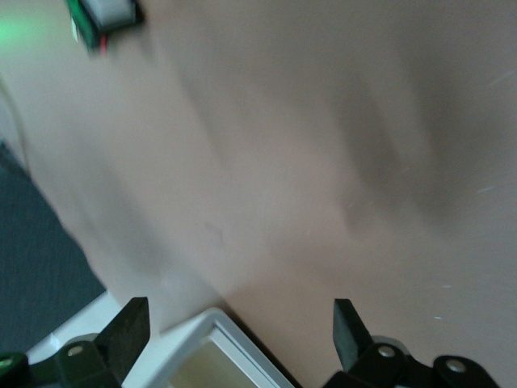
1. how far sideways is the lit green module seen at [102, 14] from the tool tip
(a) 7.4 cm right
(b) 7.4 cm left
b
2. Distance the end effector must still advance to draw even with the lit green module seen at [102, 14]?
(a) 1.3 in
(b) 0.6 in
b
